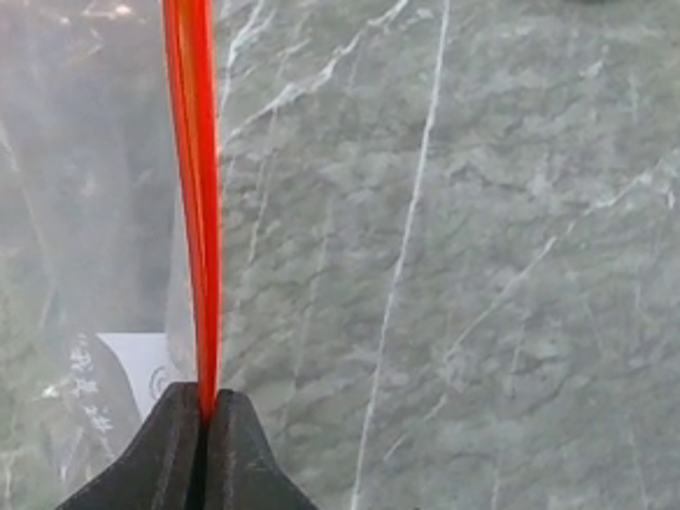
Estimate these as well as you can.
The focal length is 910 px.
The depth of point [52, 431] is 0.372 m.
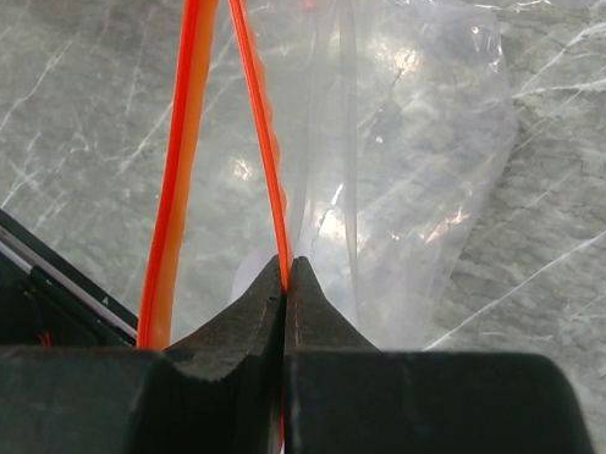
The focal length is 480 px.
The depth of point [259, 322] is 0.093 m.
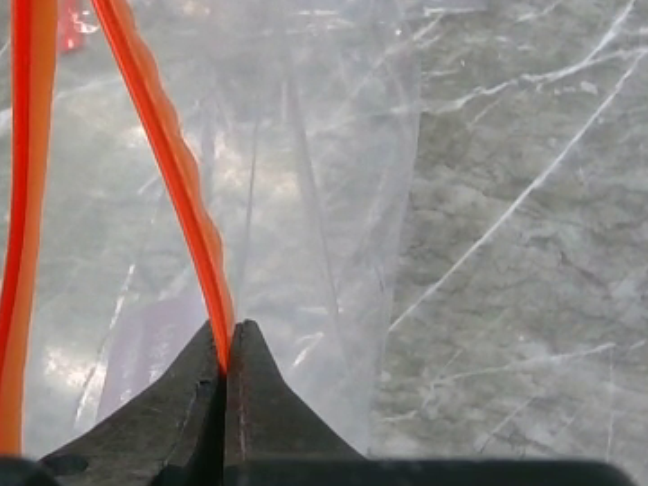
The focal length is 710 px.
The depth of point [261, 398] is 0.099 m.
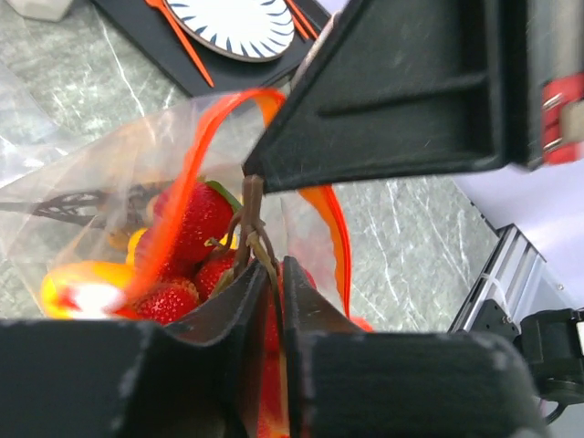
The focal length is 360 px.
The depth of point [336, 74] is 0.108 m.
